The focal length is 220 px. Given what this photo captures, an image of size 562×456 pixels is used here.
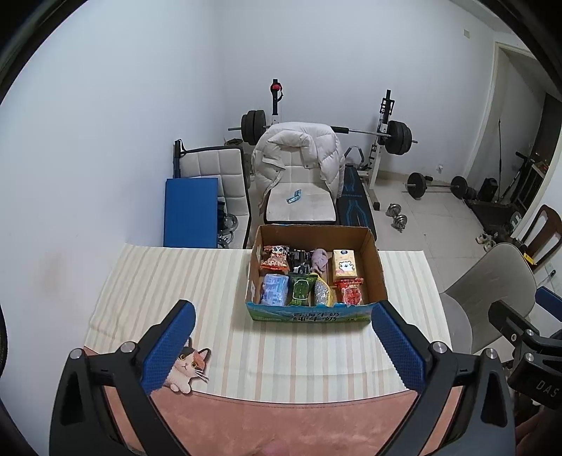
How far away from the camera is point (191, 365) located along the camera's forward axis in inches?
17.19

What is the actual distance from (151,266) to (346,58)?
212.4 centimetres

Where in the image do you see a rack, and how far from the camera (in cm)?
(381, 137), 168.4 cm

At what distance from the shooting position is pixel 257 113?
5.238 ft

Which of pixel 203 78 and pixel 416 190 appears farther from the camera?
pixel 416 190

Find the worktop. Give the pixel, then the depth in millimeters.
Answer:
[168, 281], 624 millimeters

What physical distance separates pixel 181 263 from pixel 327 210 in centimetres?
89.8

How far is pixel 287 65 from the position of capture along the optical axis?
5.012 feet

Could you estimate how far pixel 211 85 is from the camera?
4.507 feet

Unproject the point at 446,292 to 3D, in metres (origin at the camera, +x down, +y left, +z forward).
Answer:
(0.323, -0.855, 0.831)

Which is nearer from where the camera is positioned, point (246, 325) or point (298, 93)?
point (246, 325)

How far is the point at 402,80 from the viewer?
4.842ft

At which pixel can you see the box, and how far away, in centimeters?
(316, 317), 49.2 centimeters

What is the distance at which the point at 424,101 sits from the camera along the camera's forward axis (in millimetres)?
1567

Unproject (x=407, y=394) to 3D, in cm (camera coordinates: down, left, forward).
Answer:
(42.1, -32.6, 35.3)

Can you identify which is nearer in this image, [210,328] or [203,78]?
[210,328]

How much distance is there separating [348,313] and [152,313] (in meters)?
0.564

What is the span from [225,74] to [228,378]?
2.163 m

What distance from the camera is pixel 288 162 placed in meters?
1.401

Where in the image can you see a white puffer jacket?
(329,149)

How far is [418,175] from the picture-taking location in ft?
6.240
